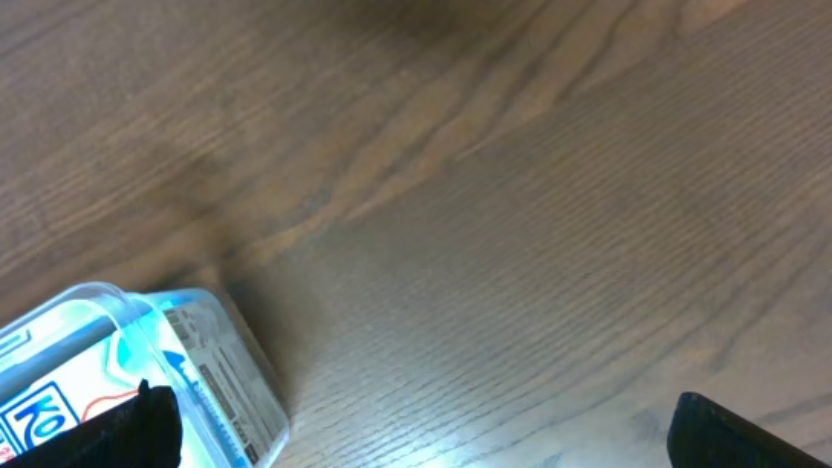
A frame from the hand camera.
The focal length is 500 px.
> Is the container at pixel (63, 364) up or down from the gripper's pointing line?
Down
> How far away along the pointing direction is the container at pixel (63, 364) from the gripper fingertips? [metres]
Around 0.154 m
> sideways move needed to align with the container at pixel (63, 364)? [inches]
Left by 8.1 in
